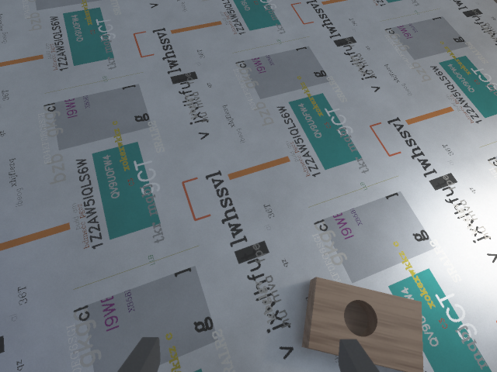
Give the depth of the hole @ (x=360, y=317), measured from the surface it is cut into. ~1.6 centimeters
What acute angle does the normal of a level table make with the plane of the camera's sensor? ~64°
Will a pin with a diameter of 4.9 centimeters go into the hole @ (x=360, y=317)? No
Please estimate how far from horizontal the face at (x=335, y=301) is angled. ~0°
